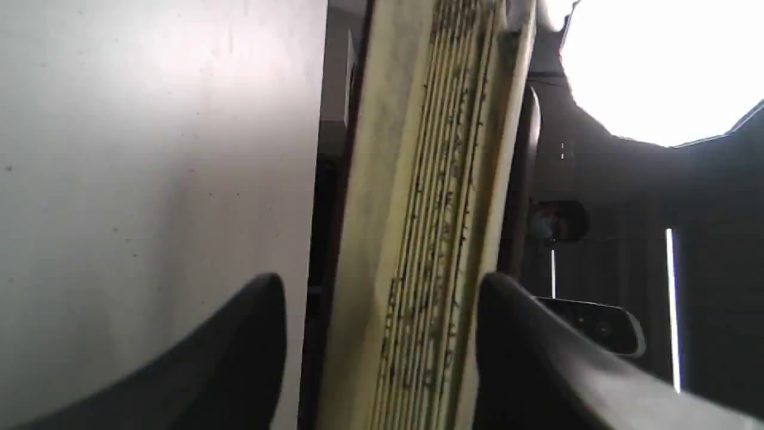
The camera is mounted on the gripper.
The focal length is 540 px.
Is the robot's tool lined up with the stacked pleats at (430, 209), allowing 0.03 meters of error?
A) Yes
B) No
A
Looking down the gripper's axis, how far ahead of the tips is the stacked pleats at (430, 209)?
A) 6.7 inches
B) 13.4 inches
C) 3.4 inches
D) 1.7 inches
D
